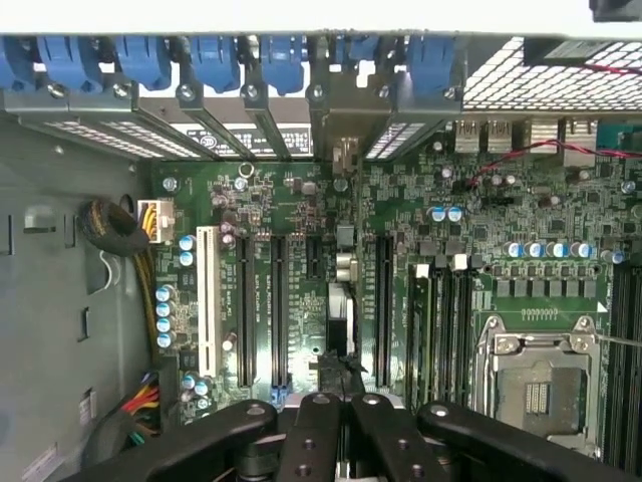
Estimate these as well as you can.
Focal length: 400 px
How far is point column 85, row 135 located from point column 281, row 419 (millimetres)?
Approximately 131 millimetres
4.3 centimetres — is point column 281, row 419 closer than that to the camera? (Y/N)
N
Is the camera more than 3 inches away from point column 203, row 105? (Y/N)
Y
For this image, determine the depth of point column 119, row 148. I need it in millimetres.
Approximately 184 millimetres
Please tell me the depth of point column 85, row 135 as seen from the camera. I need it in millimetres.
Approximately 154 millimetres
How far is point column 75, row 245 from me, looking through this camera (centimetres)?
Approximately 17.1 centimetres
